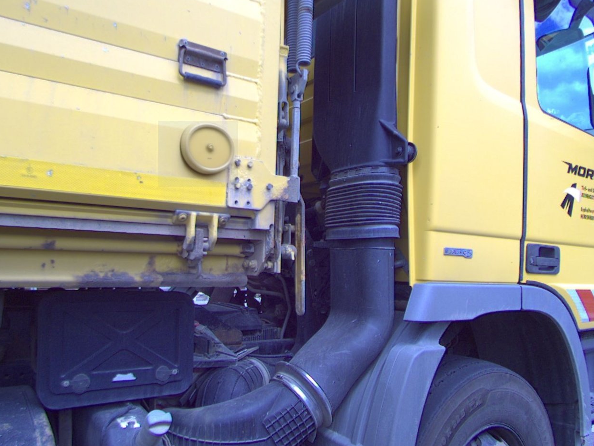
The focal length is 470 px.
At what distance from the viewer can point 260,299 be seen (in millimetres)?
2815

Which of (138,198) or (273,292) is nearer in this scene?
(138,198)

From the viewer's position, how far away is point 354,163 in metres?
1.72

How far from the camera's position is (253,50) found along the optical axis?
121 centimetres

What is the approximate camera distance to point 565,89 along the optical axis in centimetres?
196

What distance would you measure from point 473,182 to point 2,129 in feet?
4.78

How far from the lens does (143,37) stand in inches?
44.0

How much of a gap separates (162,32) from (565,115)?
1.81 meters

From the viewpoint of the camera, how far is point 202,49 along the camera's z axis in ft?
3.46

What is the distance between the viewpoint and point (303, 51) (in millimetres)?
1188

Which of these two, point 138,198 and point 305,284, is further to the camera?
point 305,284

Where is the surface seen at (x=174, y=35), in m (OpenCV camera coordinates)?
(-0.27, -0.39, 1.02)

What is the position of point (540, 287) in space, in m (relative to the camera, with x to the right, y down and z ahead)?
(1.02, 0.27, 2.11)

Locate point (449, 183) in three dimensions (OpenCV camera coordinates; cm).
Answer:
(47, -12, 155)

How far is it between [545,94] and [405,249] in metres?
0.94

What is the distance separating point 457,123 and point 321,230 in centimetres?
60

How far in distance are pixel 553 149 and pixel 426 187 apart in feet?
2.70

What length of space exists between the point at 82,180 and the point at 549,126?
75.0 inches

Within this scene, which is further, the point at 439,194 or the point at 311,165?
the point at 311,165

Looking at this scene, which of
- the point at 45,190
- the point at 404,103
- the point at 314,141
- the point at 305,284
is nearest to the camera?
the point at 45,190

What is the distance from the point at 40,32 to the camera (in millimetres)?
992

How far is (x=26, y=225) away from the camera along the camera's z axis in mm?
988

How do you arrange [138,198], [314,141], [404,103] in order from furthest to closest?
[314,141]
[404,103]
[138,198]
